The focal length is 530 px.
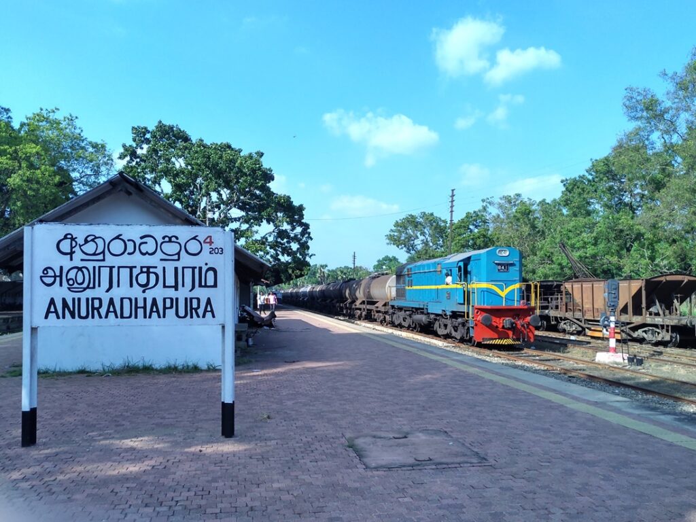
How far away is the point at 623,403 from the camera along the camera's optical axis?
8727mm

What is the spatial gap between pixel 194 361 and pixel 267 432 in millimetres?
5832

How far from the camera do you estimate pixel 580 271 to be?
33.1 meters

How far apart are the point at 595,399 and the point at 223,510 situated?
6970mm

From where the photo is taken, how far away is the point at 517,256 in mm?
17469

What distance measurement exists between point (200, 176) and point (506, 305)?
74.2ft

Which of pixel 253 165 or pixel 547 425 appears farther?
pixel 253 165

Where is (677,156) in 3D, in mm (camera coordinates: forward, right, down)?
(30812, 19190, -6067)

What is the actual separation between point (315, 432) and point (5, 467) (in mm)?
3285

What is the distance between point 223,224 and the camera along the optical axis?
3388 centimetres

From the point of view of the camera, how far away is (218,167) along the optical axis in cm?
3294

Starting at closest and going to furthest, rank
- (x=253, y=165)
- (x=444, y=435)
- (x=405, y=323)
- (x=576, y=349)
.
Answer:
(x=444, y=435) → (x=576, y=349) → (x=405, y=323) → (x=253, y=165)

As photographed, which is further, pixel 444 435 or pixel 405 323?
pixel 405 323

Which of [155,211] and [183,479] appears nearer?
[183,479]

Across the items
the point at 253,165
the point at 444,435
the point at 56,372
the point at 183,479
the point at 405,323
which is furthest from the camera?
the point at 253,165

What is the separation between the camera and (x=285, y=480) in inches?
195

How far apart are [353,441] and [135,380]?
5945mm

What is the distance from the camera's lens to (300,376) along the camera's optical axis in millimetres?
10836

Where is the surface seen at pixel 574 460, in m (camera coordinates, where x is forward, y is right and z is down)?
(5.60, 2.40, 2.11)

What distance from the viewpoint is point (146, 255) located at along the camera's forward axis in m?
6.46

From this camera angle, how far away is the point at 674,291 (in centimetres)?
1980

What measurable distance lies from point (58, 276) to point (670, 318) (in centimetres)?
1895

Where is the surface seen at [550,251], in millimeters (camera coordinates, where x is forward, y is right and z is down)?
(39469, 15114, -684)
